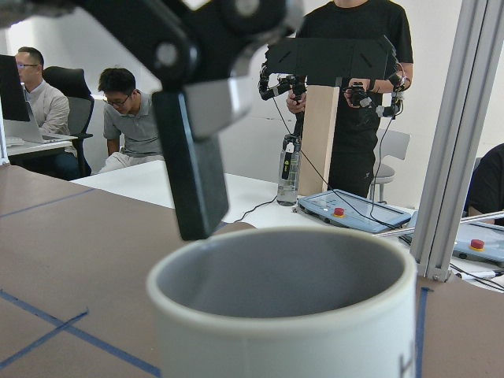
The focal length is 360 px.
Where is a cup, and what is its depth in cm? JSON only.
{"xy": [286, 302], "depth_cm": 17.2}
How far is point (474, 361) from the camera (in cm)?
42.9
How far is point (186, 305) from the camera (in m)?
0.157
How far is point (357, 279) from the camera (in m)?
0.168
